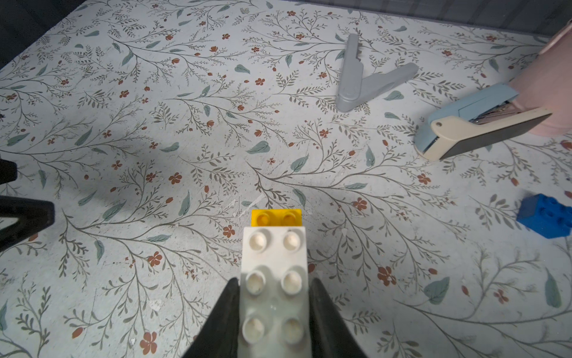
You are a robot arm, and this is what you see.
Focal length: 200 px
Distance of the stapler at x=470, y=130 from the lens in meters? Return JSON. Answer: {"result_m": 0.245}
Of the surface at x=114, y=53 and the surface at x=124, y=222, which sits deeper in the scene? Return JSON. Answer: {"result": "surface at x=114, y=53"}
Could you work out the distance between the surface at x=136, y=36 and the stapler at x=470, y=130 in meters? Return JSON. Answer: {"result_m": 0.589}
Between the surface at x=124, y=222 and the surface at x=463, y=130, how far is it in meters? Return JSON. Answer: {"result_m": 0.424}
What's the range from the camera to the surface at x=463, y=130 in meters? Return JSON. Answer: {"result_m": 0.244}
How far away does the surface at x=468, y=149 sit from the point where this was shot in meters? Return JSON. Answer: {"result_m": 0.273}
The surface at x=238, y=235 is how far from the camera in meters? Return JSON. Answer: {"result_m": 0.238}
